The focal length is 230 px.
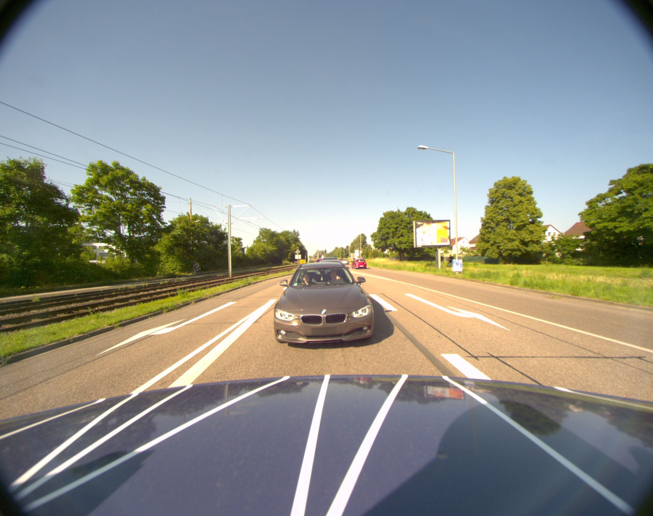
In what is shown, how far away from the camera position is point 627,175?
25611 mm

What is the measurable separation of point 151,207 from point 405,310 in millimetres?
26185

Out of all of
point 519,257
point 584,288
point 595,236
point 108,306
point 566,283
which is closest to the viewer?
point 584,288

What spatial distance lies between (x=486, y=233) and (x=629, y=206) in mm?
17758

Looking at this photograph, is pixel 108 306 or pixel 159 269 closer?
pixel 108 306

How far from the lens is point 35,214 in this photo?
16.0m

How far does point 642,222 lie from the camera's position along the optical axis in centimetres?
2087

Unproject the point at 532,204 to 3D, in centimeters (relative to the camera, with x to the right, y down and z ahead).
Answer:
(3277, -894, 3671)

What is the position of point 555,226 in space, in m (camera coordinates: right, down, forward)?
(67.33, -9.92, 67.88)

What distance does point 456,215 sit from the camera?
1758cm

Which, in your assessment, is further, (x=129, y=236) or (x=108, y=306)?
(x=129, y=236)

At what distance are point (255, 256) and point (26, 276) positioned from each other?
131 ft

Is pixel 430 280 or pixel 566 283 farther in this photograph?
pixel 430 280

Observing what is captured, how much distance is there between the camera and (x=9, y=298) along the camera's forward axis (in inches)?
550

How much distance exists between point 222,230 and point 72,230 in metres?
19.9

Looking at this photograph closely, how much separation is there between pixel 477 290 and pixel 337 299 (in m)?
10.2

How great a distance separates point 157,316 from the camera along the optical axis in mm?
7387

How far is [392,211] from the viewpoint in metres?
66.0

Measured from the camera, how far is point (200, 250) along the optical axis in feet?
117

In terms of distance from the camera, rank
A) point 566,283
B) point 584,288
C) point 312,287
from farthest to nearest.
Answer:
point 566,283 → point 584,288 → point 312,287

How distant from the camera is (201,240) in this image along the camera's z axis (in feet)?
104

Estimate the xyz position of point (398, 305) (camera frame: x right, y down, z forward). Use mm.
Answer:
(2430, 1551, 7891)

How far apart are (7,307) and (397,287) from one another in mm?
18346
